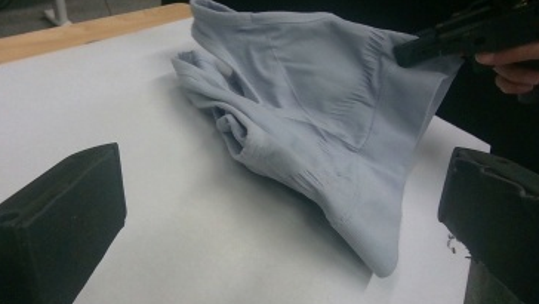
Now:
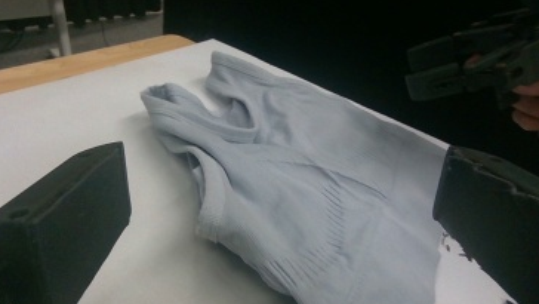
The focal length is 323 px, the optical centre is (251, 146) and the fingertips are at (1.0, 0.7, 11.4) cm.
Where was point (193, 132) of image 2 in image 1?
[217, 92]
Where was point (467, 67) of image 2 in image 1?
[441, 37]
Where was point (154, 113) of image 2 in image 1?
[183, 75]
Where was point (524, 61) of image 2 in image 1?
[487, 32]
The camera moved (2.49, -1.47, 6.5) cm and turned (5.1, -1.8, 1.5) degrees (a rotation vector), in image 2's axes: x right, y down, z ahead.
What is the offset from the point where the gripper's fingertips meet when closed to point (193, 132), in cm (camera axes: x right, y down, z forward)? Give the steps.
Match in image 1: (217, 92)
Lens distortion: small
Without the rotation = (217, 92) rotated by (-5.1, 1.8, -1.5) degrees = (227, 122)
Disparity in x = 227 - 193 = 34 px
Pixels from centre = 227 - 251 = -24 px
Depth = (focal length × move right - pixels from centre × move ahead) / disparity = (323 × 2.49 - (-24) × 6.5) / 34 = (804.27 - (-156)) / 34 = 960.27 / 34 = 28.2 cm
Right of the camera = (x - centre x) × depth / focal length = (193 - 251) × 28.2 / 323 = -5.1 cm
Down from the camera = (y - centre y) × depth / focal length = (132 - 146) × 28.2 / 323 = -1.2 cm
Offset = (right, down, depth) - fingertips = (-5.1, -1.2, 28.2) - (1.0, 0.7, 11.4) = (-6.1, -1.9, 16.8) cm
Between the fingers? no
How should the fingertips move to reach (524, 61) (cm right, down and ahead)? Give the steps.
Match in image 1: (487, 32)
Lens distortion: small
Without the rotation = (487, 32) rotated by (-5.1, 1.8, -1.5) degrees = (493, 55)
Disparity in x = 493 - 524 = -31 px
Pixels from centre = 493 - 251 = 242 px
Depth = (focal length × move right - pixels from centre × move ahead) / disparity = (323 × 2.49 - 242 × 6.5) / (-31) = (804.27 - 1573) / (-31) = -768.73 / (-31) = 24.8 cm
Right of the camera ≈ 21.2 cm
Down from the camera ≈ -6.5 cm
Offset = (right, down, depth) - fingertips = (21.2, -6.5, 24.8) - (1.0, 0.7, 11.4) = (20.2, -7.2, 13.4) cm
Between the fingers? no
